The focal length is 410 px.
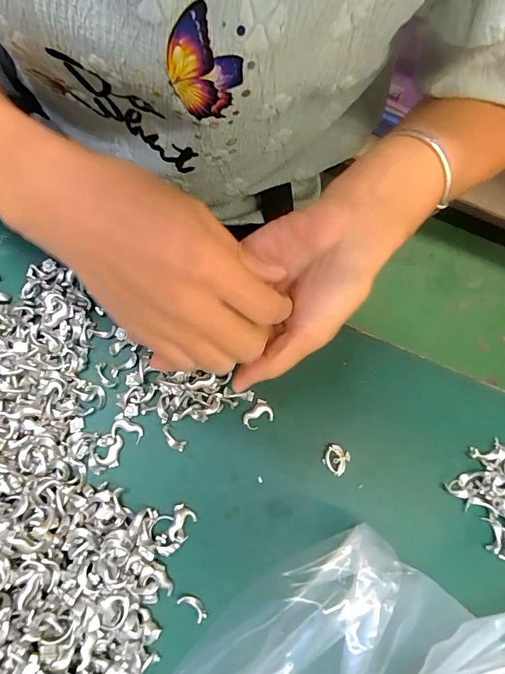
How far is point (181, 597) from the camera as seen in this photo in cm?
24.7

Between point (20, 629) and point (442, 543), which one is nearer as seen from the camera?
point (20, 629)

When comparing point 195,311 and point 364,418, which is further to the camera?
point 364,418

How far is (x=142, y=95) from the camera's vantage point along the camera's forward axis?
0.720 ft

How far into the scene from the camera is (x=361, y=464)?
264 mm

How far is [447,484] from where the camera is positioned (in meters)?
0.264

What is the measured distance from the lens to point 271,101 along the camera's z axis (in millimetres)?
222

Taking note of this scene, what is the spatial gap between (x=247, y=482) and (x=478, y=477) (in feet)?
0.489

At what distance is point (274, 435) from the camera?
0.884 ft

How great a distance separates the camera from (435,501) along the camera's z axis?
26.2 cm

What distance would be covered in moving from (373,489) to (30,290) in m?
0.267

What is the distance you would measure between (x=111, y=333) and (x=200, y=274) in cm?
13.2

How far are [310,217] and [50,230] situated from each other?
0.129m

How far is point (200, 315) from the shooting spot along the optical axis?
18.4 cm

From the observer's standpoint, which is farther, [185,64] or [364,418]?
[364,418]

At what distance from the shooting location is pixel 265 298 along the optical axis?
18.8cm

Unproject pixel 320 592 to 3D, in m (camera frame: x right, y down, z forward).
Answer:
(0.037, 0.140, 0.223)

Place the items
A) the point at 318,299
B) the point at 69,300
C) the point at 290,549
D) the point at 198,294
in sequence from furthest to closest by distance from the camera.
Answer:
1. the point at 69,300
2. the point at 290,549
3. the point at 318,299
4. the point at 198,294

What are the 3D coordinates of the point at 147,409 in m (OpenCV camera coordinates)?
(-0.069, 0.048, 0.269)

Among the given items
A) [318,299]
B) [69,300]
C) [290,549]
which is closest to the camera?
[318,299]

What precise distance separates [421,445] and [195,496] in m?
0.152

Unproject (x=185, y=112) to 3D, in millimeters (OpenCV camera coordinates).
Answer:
(-37, -123, 223)

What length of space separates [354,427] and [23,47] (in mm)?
287
